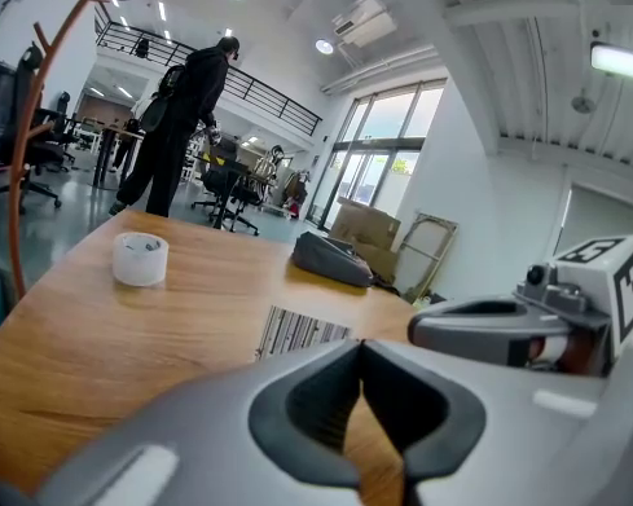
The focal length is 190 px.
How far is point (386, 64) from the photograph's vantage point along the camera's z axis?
10.241ft

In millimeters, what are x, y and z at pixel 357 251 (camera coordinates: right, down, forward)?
(538, -15, 2511)

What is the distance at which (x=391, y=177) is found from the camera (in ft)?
11.744

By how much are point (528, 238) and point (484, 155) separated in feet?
4.447

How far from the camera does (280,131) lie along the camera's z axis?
16.963 feet

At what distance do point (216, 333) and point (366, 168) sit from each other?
180.48 inches

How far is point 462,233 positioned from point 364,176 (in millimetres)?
2695

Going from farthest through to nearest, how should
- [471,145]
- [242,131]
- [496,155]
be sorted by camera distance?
[242,131]
[471,145]
[496,155]

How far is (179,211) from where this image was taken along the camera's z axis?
2.375 metres

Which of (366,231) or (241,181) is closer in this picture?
(241,181)

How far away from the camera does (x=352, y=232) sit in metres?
2.674

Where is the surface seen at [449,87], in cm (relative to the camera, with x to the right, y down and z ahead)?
(236.6, -315.7, 240.4)

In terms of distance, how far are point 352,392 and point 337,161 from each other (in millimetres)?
5616

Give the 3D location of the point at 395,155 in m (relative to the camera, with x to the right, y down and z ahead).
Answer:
(1.592, -2.041, 3.560)

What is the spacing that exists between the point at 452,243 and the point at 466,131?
6.191 ft

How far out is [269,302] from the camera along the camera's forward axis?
0.430 meters

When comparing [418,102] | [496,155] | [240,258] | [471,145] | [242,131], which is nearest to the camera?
[240,258]

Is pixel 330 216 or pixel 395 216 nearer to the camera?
pixel 395 216

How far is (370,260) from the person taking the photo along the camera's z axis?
2.485m

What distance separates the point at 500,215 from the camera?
179.1cm

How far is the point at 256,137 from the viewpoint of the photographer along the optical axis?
16.847ft

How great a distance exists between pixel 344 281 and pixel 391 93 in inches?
213.82

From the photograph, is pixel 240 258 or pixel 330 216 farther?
pixel 330 216
